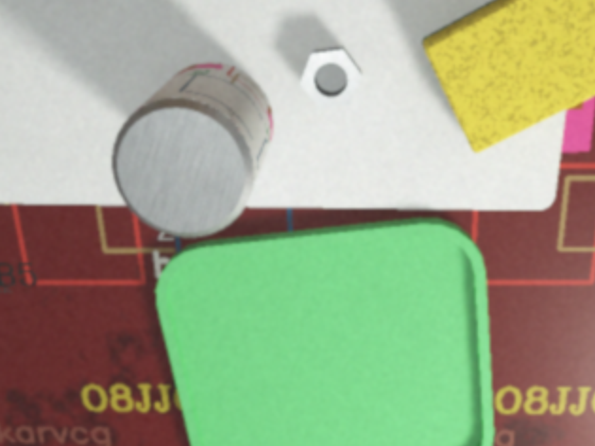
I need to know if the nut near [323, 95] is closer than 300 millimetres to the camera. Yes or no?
No.

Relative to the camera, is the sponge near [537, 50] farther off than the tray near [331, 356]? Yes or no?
No.

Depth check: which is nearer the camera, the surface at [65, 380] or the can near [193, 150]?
Looking at the surface at [65, 380] and the can near [193, 150], what sits nearer the lens is the can near [193, 150].

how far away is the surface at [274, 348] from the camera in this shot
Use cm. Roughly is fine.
The surface at [274, 348] has a depth from the camera of 59 centimetres.

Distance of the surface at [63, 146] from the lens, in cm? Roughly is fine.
The surface at [63, 146] lies at roughly 55 centimetres from the camera.

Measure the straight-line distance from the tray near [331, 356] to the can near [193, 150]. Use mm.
The distance separating the tray near [331, 356] and the can near [193, 150] is roughly 221 millimetres.

